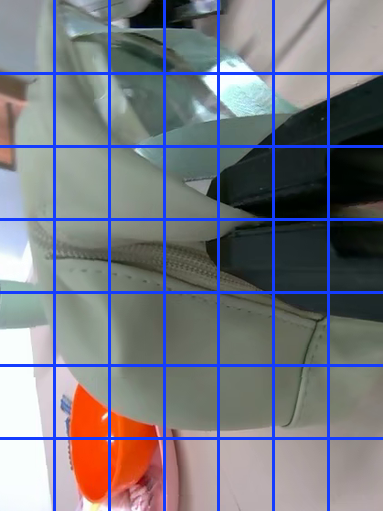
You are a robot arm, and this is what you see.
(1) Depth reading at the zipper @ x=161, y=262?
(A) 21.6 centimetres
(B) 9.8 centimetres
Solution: (B)
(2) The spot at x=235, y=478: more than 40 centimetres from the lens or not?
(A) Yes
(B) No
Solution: (B)
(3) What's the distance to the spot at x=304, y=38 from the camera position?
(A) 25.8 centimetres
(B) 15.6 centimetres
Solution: (A)
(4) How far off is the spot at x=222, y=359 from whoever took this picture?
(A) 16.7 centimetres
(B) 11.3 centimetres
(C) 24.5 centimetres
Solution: (B)
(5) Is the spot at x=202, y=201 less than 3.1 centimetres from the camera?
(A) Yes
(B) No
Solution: (B)
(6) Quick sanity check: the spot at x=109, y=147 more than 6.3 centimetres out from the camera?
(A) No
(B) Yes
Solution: (B)
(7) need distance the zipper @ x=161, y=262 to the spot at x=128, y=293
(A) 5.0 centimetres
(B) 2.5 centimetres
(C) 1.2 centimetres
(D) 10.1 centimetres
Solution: (C)
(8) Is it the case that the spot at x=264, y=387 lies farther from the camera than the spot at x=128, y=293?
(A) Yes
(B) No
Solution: (A)
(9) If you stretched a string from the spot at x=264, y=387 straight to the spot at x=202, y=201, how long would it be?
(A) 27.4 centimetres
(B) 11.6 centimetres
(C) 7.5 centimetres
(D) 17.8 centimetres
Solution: (C)
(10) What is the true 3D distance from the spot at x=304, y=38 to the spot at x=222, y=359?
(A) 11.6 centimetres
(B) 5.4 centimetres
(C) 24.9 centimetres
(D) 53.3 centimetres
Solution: (C)
